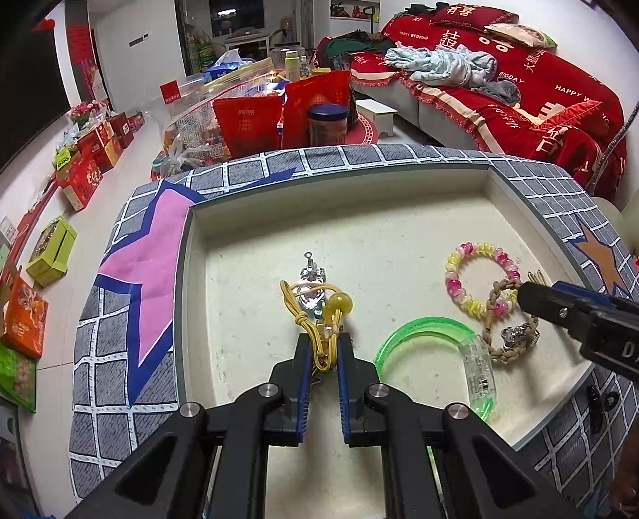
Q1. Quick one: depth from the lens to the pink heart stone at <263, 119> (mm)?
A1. The camera can't see the pink heart stone from here.

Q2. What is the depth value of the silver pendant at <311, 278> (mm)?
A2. The estimated depth of the silver pendant at <311, 278> from the camera is 160 mm.

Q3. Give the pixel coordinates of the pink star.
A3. <145, 261>

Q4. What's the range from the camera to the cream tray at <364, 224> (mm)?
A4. Along the camera's viewing axis, the cream tray at <364, 224> is 198 mm out.

